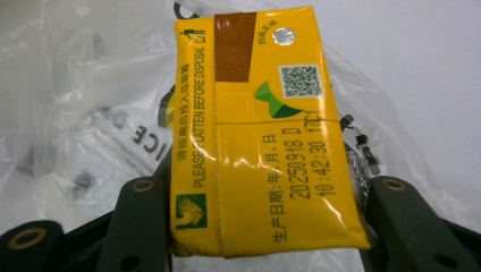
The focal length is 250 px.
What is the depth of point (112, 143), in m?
0.200
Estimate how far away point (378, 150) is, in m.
0.180
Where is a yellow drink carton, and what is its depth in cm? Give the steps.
Pixel: (261, 141)
Endpoints: (173, 138), (340, 127)
Apparent size = √((340 − 173)² + (138 − 127)²) = 167 px
Actual size ≈ 4.8 cm
Distance from the camera = focal length × actual size ÷ apparent size = 250 × 4.8 ÷ 167 = 7.2 cm
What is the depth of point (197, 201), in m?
0.066
